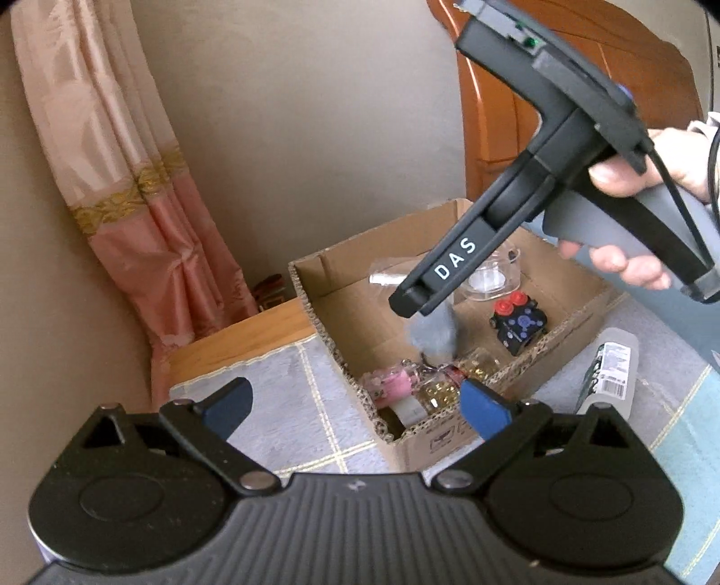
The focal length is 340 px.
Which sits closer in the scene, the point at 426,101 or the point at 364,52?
the point at 364,52

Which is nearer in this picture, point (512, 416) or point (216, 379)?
point (512, 416)

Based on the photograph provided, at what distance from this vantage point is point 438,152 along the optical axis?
2.966 ft

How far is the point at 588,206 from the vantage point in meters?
0.13

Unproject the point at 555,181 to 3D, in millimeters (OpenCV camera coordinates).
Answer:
(79, -48, 110)

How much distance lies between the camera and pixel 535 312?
0.959 ft

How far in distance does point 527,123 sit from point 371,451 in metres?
0.86

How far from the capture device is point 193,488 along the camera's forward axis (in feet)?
0.17

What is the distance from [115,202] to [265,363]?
1.202 ft

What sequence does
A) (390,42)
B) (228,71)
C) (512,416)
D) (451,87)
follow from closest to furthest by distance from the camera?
(512,416), (228,71), (390,42), (451,87)

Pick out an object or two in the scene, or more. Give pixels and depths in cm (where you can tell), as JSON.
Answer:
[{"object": "pink keychain bottle", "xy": [391, 384], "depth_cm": 26.3}, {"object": "wooden headboard", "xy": [504, 112], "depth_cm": 68.2}, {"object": "grey checked cloth", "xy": [292, 405], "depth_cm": 31.0}, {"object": "open cardboard box", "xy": [324, 315]}, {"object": "golden bottle", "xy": [443, 391], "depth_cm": 23.6}, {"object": "clear labelled bottle", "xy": [611, 373]}]

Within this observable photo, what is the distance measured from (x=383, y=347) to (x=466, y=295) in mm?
117

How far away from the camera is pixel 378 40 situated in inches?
26.16

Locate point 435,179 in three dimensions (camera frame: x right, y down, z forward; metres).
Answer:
(0.241, -0.375, 0.956)

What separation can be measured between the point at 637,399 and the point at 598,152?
0.899ft

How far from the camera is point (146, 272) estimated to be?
1.768ft

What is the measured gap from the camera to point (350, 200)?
924 mm

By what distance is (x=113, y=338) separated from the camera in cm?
50.2
